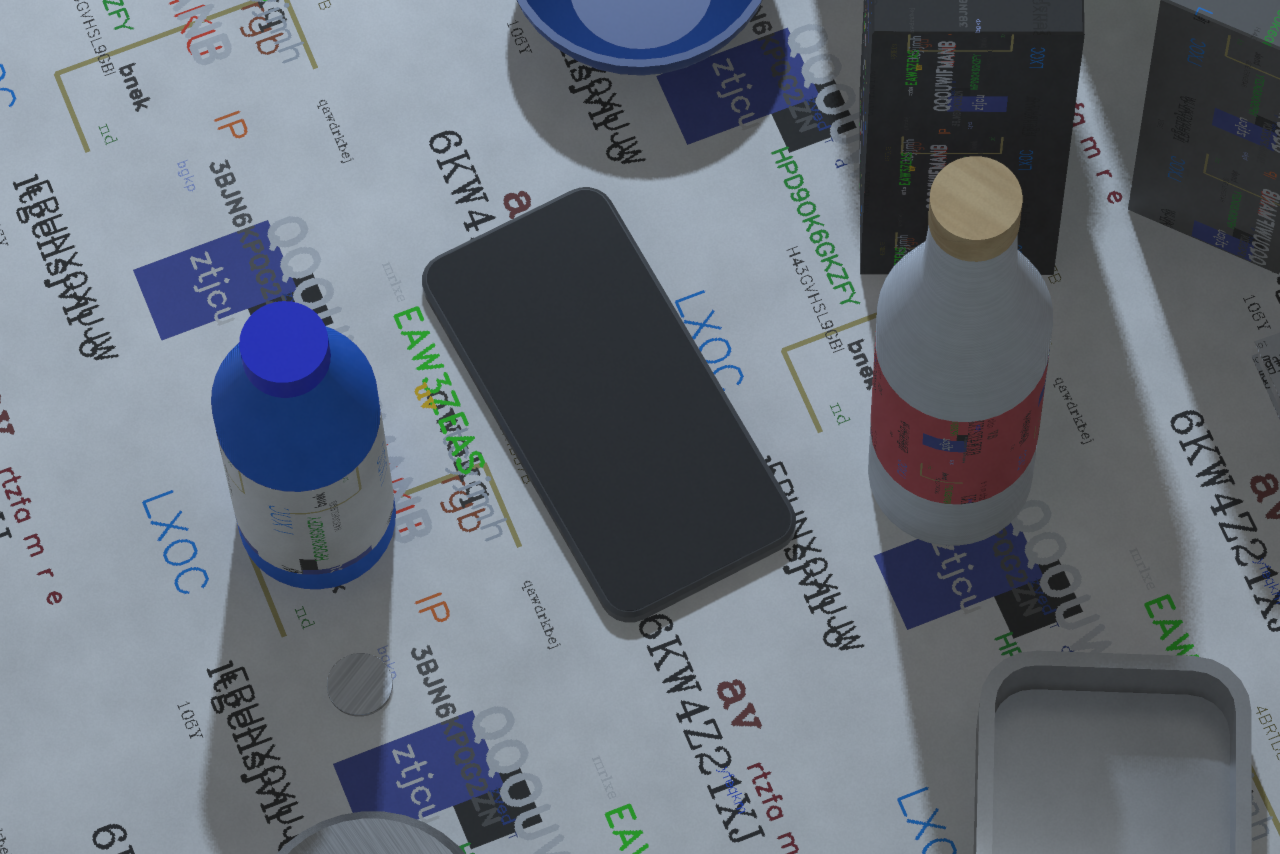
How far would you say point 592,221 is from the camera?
2011 mm

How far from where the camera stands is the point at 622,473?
1.972 m

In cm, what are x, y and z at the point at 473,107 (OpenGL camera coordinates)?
(-6.2, 12.0, -203.9)

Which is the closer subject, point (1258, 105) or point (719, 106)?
point (1258, 105)

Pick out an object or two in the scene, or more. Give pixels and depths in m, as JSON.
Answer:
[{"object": "coin", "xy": [359, 684], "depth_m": 1.948}, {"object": "box", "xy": [962, 107], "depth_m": 1.880}]

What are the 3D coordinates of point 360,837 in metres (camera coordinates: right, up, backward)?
(-0.097, -0.143, -1.891)

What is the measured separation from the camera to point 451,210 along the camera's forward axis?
202.3 cm

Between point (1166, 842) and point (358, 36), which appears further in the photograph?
point (358, 36)

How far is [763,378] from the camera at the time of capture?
199.4 cm

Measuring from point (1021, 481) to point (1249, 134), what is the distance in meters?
0.147

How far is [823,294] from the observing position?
6.584ft

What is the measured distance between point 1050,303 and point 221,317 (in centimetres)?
33.3

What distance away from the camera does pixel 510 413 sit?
1.982 metres

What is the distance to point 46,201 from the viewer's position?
202.7cm

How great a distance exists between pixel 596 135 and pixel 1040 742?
0.949ft

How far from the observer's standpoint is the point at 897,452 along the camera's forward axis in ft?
6.266

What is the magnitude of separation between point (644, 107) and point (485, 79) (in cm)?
6.1
